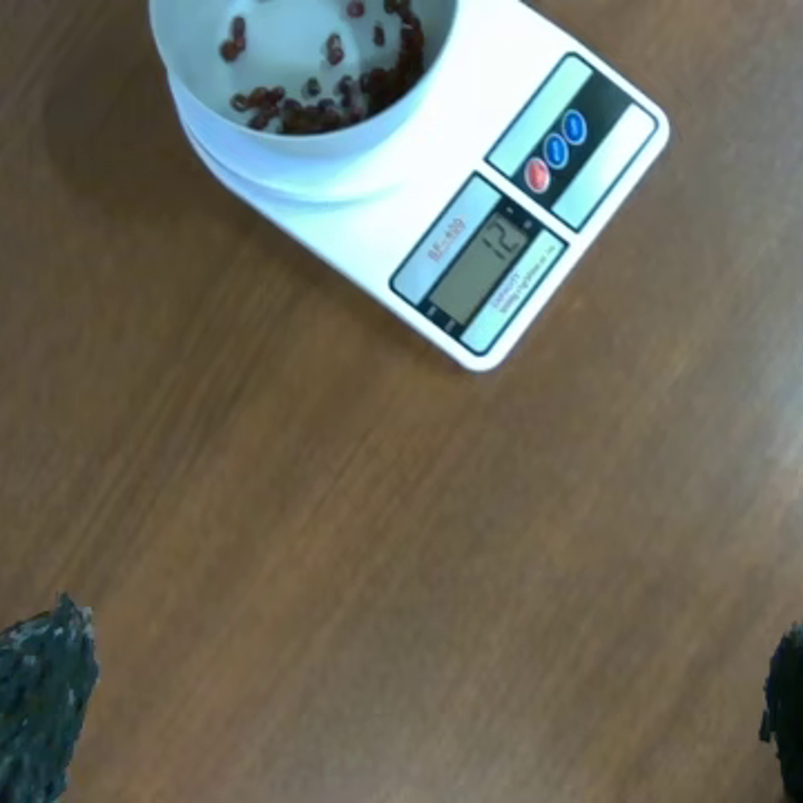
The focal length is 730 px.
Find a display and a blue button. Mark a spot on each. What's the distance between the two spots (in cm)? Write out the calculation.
Display: at (465, 288), depth ≈ 33.0 cm
Blue button: at (572, 123), depth ≈ 33.6 cm
Gap across the image ≈ 9.3 cm
Depth gap = 33.6 - 33.0 = 0.6 cm
Straight-line distance = sqrt(gap across the image^2 + depth gap^2) = sqrt(9.3^2 + 0.6^2) = 9.3 cm
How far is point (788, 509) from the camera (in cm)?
33.6
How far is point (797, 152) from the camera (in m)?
0.352
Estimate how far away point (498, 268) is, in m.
0.332
